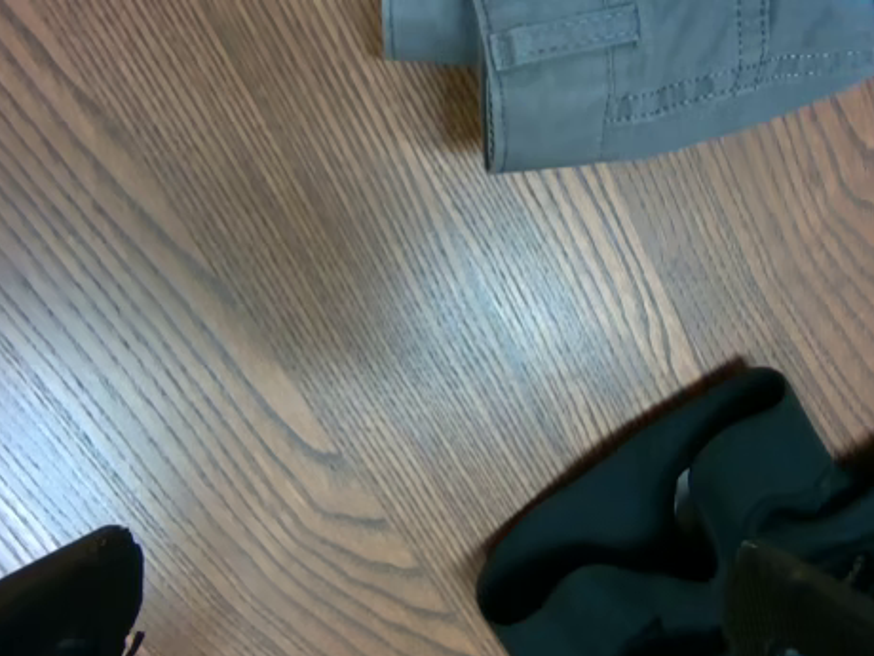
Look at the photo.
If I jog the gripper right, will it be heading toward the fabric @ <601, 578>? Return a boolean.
True
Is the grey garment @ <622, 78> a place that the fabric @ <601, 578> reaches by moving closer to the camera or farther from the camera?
closer
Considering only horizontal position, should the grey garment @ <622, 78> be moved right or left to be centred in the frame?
left
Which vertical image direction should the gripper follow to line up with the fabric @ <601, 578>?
down
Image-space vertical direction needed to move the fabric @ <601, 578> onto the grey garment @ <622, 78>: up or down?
up
